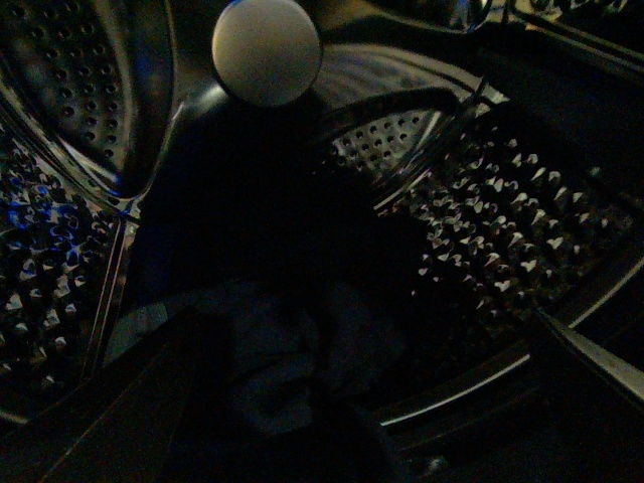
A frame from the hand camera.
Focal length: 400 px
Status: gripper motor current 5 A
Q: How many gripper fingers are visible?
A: Two fingers
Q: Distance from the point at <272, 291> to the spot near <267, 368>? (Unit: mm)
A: 93 millimeters
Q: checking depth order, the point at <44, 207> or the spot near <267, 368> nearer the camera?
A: the spot near <267, 368>
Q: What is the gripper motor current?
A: The gripper motor current is 5 A.
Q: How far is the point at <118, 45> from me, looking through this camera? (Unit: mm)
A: 341 millimeters
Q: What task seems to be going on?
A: The gripper seems to be loading or unloading laundry in a washing machine.
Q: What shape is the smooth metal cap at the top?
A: The metal cap is round.
